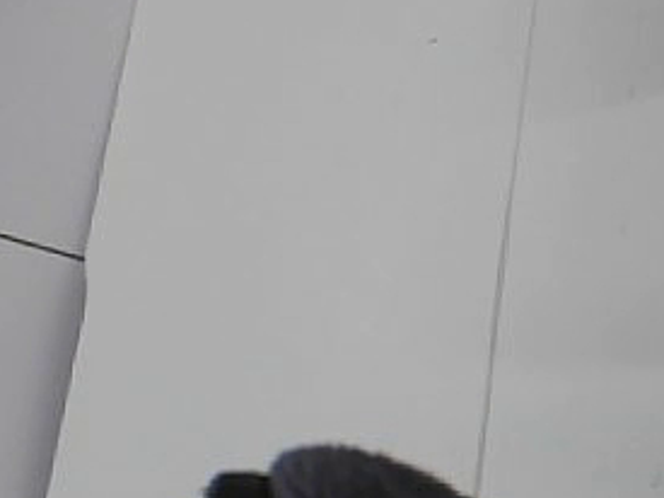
A string stretched from the spot at <218, 373> to the spot at <129, 10> would measure 0.486 metres.
The spot at <585, 194> has a depth from the camera of 0.734 metres.
Looking through the camera, the spot at <286, 35> is about 1.050 metres away.
The distance between the camera and the spot at <129, 10> comes out to 1.293 metres.
Between the spot at <150, 61> and the spot at <160, 491>, the one that comes first in depth is the spot at <160, 491>.
The Euclidean distance from the spot at <585, 194> to the spot at <160, 491> measures 0.481 metres.
